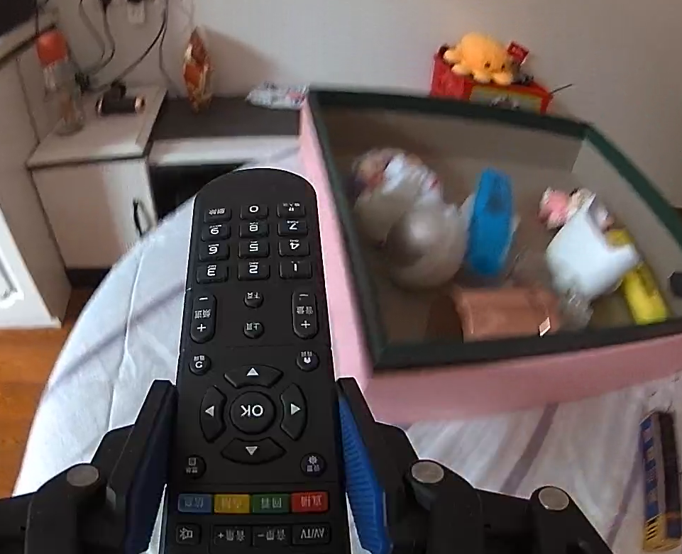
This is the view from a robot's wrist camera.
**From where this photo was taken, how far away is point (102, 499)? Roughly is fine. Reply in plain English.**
Roughly 63 millimeters.

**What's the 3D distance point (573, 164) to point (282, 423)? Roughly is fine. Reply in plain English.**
Close to 415 millimeters.

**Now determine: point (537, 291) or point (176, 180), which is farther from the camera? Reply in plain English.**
Point (176, 180) is further away.

